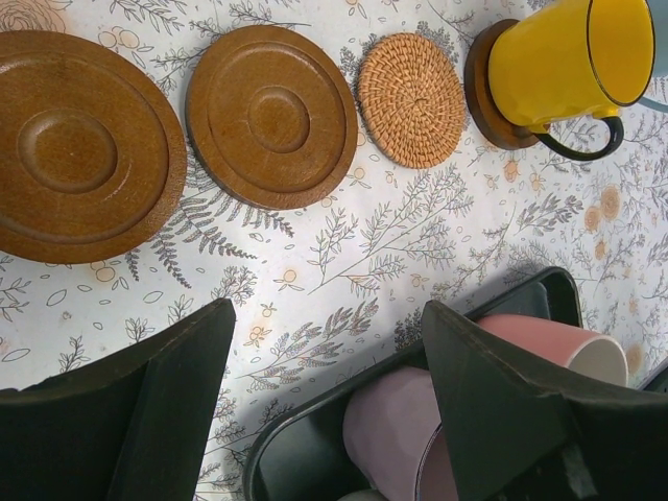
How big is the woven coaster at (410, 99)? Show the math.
Actual size ≈ 9.9 cm
Edges: (389, 35), (433, 166)
Apparent size = √((433 - 389)² + (166 - 35)²) = 138 px
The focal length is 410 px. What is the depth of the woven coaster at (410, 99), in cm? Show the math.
Distance = focal length · actual size / apparent size = 410 · 9.9 / 138 = 29.4 cm
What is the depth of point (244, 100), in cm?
23.7
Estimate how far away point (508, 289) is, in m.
0.346
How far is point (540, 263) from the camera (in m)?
0.396
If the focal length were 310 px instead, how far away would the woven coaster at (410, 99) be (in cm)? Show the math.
Distance = focal length · actual size / apparent size = 310 · 9.9 / 138 = 22.2 cm
